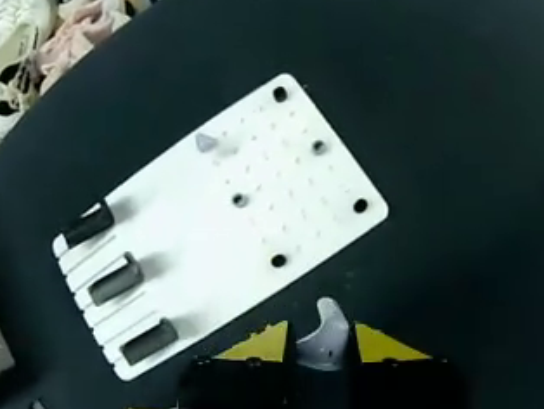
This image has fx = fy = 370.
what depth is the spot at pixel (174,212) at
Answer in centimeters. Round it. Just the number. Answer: 32
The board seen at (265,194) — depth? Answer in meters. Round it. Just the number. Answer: 0.31
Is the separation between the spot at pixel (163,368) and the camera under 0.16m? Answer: no
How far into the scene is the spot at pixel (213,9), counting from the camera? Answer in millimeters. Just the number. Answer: 351
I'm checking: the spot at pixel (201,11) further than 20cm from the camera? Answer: yes
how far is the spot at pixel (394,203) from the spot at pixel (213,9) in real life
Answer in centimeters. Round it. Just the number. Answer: 27
